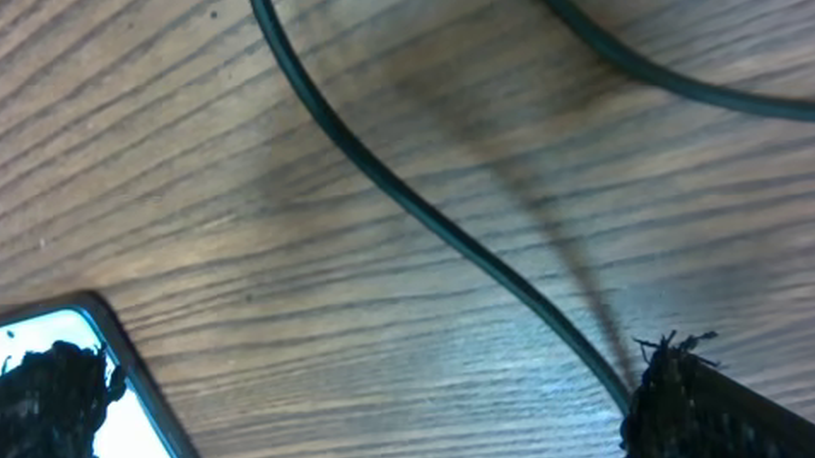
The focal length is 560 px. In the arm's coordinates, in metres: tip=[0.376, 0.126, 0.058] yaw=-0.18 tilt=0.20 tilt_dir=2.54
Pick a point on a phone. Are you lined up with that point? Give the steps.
Phone: at (144, 448)
Spot straight below the gripper: (419, 218)
Gap right in the picture ≈ -0.095 m
Gap up in the picture ≈ -0.097 m
Picture right, in the arm's axes = (cos(yaw), sin(yaw)) = (cos(-0.18), sin(-0.18)) = (0.984, -0.179)
Picture up, in the arm's axes = (-sin(yaw), cos(yaw)) = (0.179, 0.984)
Move = gap right × picture right + gap up × picture up = -0.095 × (0.984, -0.179) + (-0.097) × (0.179, 0.984) = (-0.111, -0.078) m
Target = tip + move = (0.376, 0.126) + (-0.111, -0.078) = (0.265, 0.048) m
Distance to move = √((-0.111)² + (-0.078)²) = 0.136 m
Lined up (within 0.02 m)? 0.136 ≥ 0.02, so no
